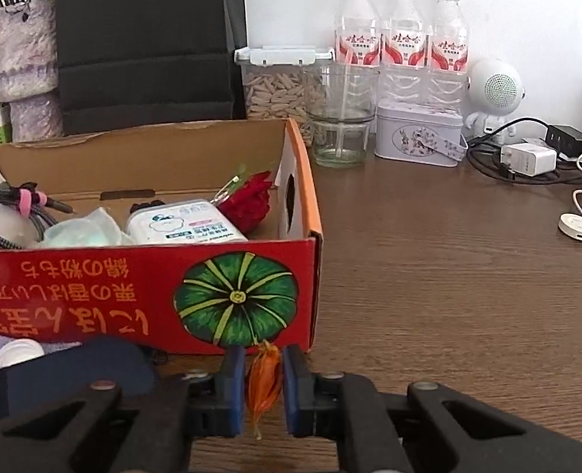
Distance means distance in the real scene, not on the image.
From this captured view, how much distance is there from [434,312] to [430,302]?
1.0 centimetres

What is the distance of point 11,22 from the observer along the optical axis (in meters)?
0.463

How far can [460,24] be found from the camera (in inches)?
19.97

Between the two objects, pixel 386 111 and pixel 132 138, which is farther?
pixel 386 111

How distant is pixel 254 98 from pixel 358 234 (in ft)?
0.857

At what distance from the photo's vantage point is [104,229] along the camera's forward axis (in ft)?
0.724

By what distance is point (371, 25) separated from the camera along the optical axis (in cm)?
51.1

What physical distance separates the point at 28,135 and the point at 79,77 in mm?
135

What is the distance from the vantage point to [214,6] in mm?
456

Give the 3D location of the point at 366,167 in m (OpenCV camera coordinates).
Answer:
(0.085, -0.078, 0.479)

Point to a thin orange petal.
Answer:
(263, 380)

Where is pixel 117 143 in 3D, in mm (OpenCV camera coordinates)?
(-165, -90, 384)

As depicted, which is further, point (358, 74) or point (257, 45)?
point (257, 45)

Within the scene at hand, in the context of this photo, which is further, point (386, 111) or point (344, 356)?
point (386, 111)

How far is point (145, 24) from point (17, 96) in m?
0.228

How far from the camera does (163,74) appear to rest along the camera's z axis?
1.655ft

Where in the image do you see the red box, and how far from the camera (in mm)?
[76, 293], 194 mm

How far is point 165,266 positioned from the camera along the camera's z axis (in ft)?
0.620

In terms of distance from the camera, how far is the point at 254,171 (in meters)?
0.407
